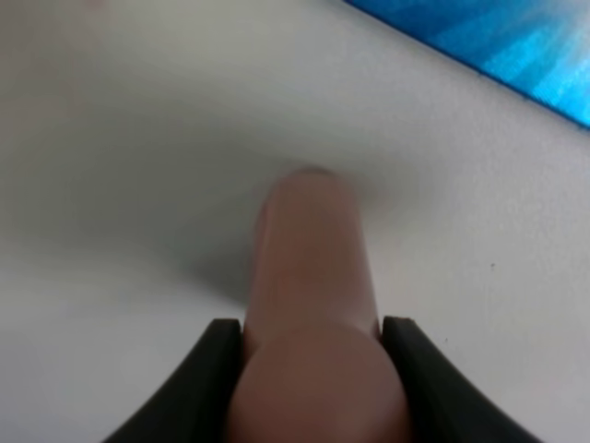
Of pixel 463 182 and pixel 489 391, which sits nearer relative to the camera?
pixel 463 182

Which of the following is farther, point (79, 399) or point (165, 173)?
point (165, 173)

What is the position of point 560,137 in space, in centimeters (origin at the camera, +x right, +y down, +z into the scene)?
(7.0, -2.3, 14.8)

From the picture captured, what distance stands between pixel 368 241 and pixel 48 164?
96 millimetres

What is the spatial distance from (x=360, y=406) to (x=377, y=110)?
0.296 ft

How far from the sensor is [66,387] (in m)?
0.10

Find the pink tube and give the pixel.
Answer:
(313, 305)

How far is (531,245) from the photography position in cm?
16.1

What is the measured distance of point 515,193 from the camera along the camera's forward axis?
0.508ft

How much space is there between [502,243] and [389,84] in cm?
5.7

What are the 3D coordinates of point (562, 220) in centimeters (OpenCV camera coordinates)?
(7.5, -0.1, 15.7)

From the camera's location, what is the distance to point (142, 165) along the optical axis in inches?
6.34

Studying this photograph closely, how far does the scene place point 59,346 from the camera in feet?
0.33

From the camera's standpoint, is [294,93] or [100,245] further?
[100,245]

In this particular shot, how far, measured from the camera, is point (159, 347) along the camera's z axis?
18.7 centimetres

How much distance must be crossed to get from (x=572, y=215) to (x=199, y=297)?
11.3cm

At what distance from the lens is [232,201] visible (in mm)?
163

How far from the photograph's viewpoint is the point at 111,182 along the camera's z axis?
0.16m
